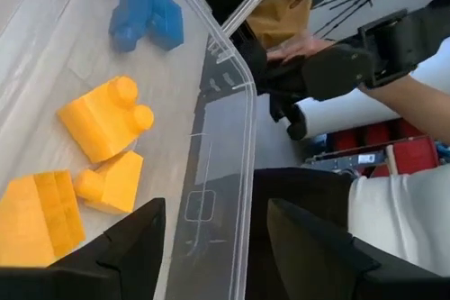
- Estimate the slanting yellow block at (106, 186)'s real width, not how big it looks in the image.
[A] 232 mm
[B] 148 mm
[C] 60 mm
[D] 94 mm
- [C]
- The orange block at (104, 119) width?
[A] 46 mm
[B] 70 mm
[C] 30 mm
- [B]
- Where along the depth axis is the slanting yellow block at (106, 186), counting from the camera?
[A] 183 mm
[B] 281 mm
[C] 433 mm
[D] 119 mm
- [B]
- How far is the blue two-stud block at (145, 14) from me, looking through this camera?
[A] 185 mm
[B] 374 mm
- [B]
